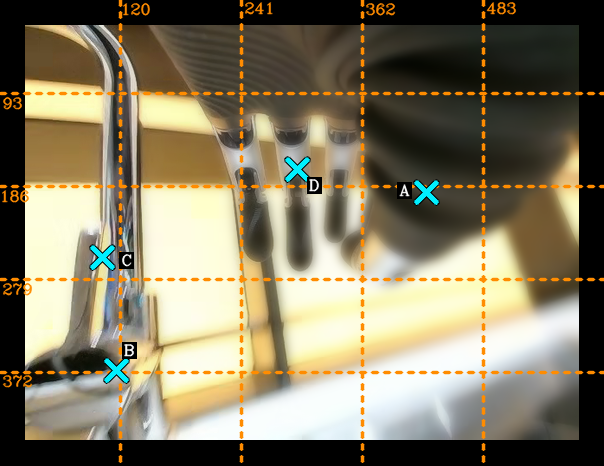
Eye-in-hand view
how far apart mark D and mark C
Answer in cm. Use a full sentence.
The distance of mark D from mark C is about 17.2 cm.
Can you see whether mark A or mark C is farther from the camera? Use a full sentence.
Of mark A and mark C, the more remote from the camera is mark C.
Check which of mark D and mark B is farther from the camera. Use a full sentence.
Looking at mark D and mark B, the one further back is mark B.
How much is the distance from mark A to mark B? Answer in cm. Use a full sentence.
The segment joining mark A and mark B has a length of 22.6 cm.
